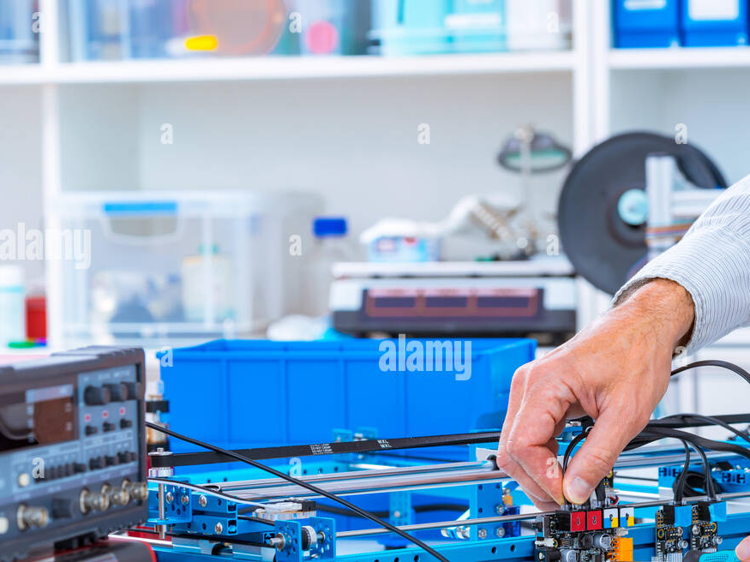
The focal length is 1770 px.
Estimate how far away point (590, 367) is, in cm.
126.2
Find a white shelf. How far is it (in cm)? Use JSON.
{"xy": [253, 69], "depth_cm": 252.6}
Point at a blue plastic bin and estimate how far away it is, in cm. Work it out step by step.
Position in the image: (333, 390)
Edge pixels: (165, 393), (507, 386)
Span in the image = √((507 − 165)² + (393 − 386)²) = 342 px
Actual span ≈ 31.7 cm
Distance from the camera = focal length × actual span ÷ span in the image = 1770 × 31.7 ÷ 342 = 164.1 cm
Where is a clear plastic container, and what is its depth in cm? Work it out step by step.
Position in the image: (176, 263)
Edge pixels: (49, 281), (312, 248)
Span in the image = √((312 − 49)² + (281 − 248)²) = 265 px
Actual span ≈ 39.0 cm
Distance from the camera = focal length × actual span ÷ span in the image = 1770 × 39.0 ÷ 265 = 260.5 cm
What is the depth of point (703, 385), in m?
2.50
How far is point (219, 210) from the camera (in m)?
2.54
